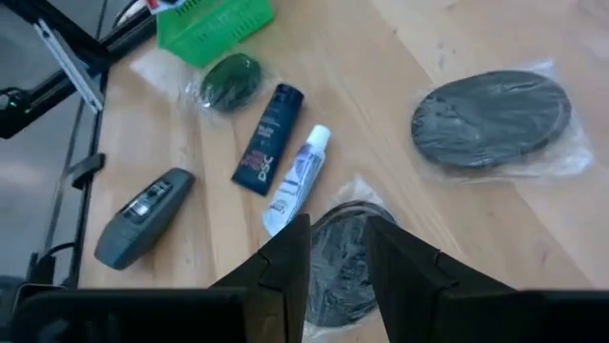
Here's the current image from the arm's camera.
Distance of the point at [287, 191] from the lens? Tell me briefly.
In camera coordinates, the point at [287, 191] has a depth of 251 millimetres.

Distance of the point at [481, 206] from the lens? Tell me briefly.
In camera coordinates, the point at [481, 206] has a depth of 201 millimetres.

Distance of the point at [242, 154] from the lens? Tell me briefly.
In camera coordinates, the point at [242, 154] has a depth of 315 millimetres.

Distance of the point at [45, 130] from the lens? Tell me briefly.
In camera coordinates, the point at [45, 130] has a depth of 2412 millimetres.

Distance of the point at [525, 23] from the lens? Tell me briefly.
In camera coordinates, the point at [525, 23] has a depth of 243 millimetres.

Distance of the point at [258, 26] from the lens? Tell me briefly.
In camera coordinates, the point at [258, 26] has a depth of 395 millimetres.

